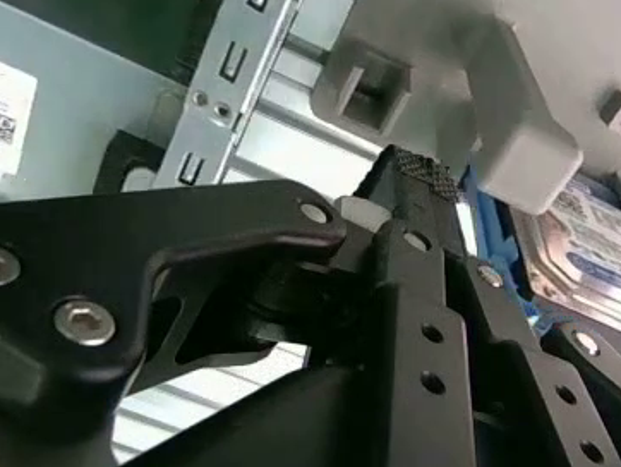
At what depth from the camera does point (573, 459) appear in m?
0.078

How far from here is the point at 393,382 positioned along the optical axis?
79 mm

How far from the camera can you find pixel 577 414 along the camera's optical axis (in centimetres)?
8.7

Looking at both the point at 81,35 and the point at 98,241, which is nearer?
the point at 98,241

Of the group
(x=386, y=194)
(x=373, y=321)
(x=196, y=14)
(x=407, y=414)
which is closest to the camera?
(x=407, y=414)

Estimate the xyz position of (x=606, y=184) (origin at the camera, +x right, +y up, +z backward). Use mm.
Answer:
(166, 27, -370)

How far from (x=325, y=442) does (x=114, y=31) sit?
0.177 meters

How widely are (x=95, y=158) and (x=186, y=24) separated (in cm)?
5.9

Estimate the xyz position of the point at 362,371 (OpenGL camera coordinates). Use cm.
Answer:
(0.7, -1.8, -9.1)

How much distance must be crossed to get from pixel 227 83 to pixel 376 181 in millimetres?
60

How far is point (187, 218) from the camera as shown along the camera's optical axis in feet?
0.320

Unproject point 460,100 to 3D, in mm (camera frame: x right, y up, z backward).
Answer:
(80, 71, -357)

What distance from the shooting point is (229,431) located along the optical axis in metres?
0.073

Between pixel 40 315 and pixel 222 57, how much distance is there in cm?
13.0

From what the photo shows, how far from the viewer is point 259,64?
18.7 cm

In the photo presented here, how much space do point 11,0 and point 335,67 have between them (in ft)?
0.601

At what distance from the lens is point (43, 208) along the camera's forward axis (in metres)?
0.087

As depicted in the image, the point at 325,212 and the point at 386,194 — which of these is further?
the point at 386,194

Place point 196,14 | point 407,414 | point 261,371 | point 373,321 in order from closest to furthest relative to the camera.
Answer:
point 407,414
point 373,321
point 196,14
point 261,371

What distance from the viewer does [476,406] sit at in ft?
0.337

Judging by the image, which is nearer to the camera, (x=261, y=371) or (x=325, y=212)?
(x=325, y=212)

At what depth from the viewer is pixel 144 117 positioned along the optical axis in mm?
216

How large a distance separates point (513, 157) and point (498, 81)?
0.222ft
